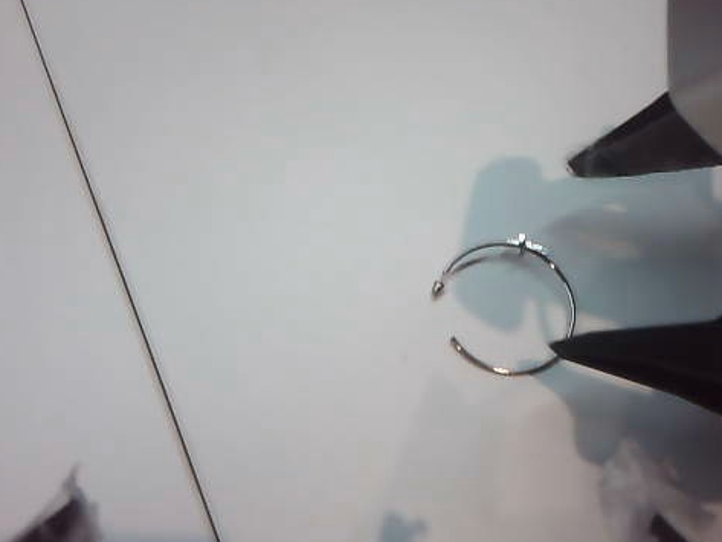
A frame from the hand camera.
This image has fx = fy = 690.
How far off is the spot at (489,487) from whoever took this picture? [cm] 23.7 cm.
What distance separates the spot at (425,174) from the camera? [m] 0.296 m.
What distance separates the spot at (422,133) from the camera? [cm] 30.6 cm.
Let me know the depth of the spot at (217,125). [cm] 30.2 cm.
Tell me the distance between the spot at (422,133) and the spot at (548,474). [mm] 153 mm.
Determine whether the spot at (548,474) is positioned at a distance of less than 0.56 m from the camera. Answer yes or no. Yes.
